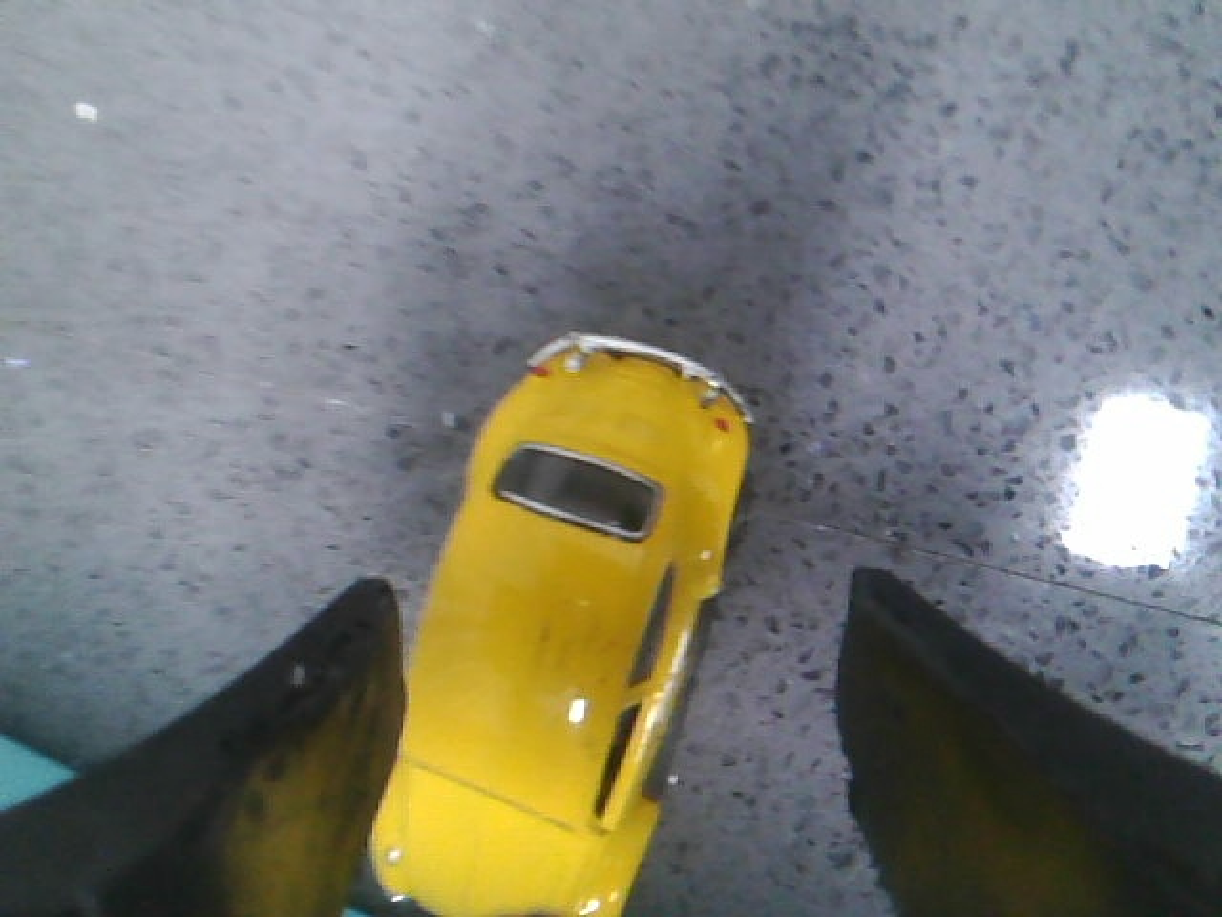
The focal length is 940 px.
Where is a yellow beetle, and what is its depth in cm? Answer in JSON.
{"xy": [548, 663], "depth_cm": 13.9}
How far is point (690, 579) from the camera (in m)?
0.150
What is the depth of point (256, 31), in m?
0.197
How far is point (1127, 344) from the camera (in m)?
0.154
